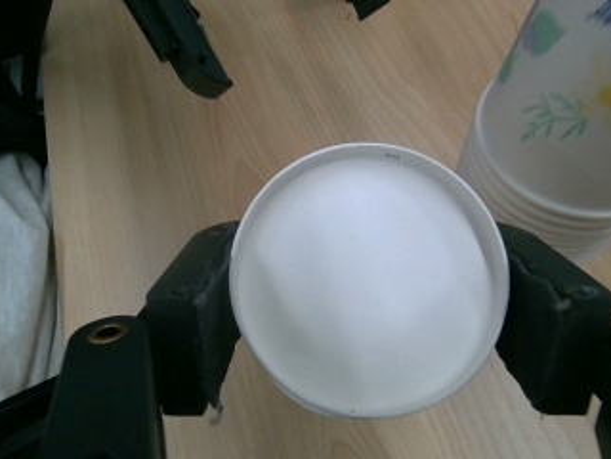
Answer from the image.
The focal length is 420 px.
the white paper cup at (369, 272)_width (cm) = 5.3
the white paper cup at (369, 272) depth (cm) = 8.1
